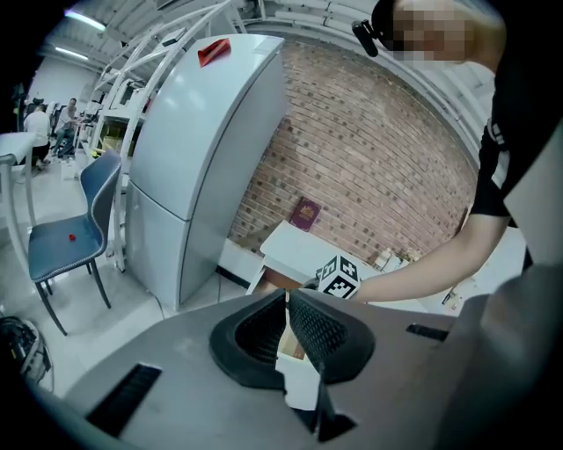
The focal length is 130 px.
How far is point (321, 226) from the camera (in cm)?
100.0
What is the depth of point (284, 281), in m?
0.601
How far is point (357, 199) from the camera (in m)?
0.927
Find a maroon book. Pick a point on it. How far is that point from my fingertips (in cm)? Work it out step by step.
Where the fingertips would meet: pixel (292, 285), depth ≈ 11.0 cm
Maroon book: pixel (305, 211), depth ≈ 94.2 cm
Forward = object depth − fingertip depth = 94.2 − 11.0 = 83.2 cm
Right of the fingertips ≈ 15.0 cm
Down from the fingertips ≈ -14.7 cm
Total distance = √(forward² + right² + down²) = √(83.2² + 15.0² + (-14.7)²) = 85.8 cm
